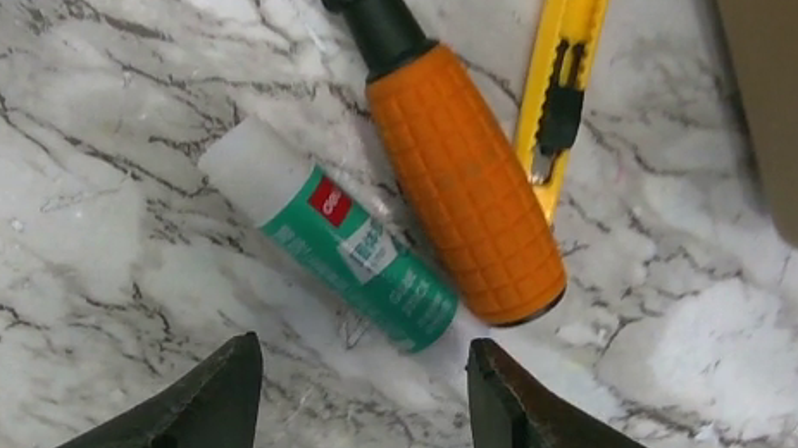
the screwdriver handle near (462, 178) long side	6 cm
